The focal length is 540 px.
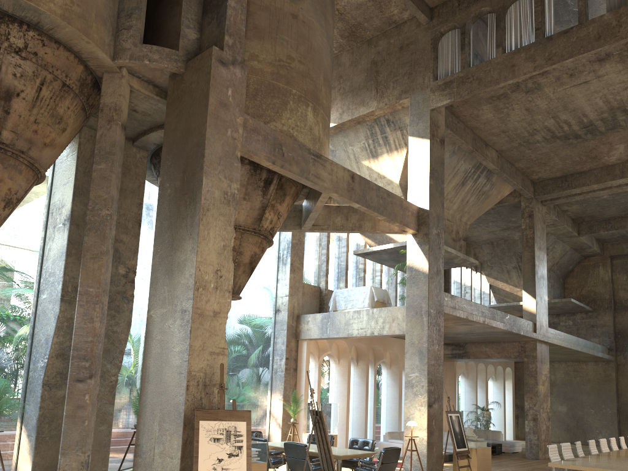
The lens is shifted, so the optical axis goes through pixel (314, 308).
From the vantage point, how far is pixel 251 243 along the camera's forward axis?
10.7m

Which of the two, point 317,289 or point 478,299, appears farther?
point 478,299

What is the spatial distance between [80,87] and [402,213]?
23.5 ft

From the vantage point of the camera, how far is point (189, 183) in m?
7.36

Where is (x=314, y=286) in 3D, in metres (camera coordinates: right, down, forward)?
(0.03, -0.67, 16.64)

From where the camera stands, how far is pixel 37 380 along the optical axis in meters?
9.29

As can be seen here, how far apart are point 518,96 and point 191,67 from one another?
917 cm

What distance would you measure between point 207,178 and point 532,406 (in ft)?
47.3

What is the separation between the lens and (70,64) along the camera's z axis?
7.58 m

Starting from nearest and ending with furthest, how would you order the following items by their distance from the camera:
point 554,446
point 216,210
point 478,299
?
point 216,210, point 554,446, point 478,299

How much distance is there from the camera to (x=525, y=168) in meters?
17.6

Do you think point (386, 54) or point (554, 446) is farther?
point (386, 54)

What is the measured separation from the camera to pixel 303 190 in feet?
40.2

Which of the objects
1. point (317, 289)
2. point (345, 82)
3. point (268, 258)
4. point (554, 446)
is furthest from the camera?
point (268, 258)

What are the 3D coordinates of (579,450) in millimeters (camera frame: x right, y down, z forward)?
(5569, 2983, 11317)

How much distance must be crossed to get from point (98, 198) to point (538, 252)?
15407 millimetres

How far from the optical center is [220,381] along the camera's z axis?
6775mm

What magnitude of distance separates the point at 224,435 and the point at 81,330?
257 cm

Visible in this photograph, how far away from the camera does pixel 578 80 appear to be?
41.7ft

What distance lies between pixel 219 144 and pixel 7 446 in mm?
33725

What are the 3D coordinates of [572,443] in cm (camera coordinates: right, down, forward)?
(1205, 631, 2512)

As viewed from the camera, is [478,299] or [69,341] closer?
[69,341]

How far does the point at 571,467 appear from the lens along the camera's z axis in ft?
30.2
